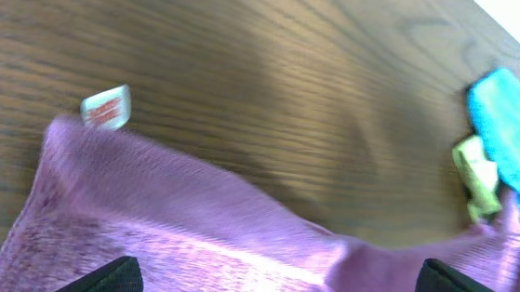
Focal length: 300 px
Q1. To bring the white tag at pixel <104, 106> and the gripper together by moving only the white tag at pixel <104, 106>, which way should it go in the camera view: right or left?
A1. right

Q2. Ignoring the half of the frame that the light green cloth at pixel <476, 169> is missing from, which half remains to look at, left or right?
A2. right

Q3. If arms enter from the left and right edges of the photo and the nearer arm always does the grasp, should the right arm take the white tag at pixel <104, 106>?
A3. no

